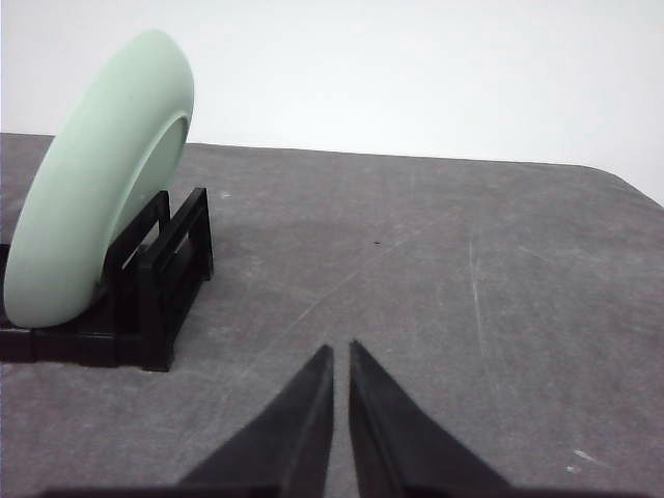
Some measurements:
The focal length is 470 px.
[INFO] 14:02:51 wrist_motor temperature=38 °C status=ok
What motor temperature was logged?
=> The logged wrist motor temperature was 38 °C.
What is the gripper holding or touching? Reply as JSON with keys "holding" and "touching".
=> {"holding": null, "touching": null}
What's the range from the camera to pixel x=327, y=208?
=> 530 mm
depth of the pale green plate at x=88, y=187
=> 219 mm
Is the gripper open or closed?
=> The gripper is nearly closed, with only a narrow gap between its fingertips.
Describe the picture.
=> A pale green dish stands on edge in a black rack on a dark grey surface, with two black gripper fingers in the foreground and a white background.
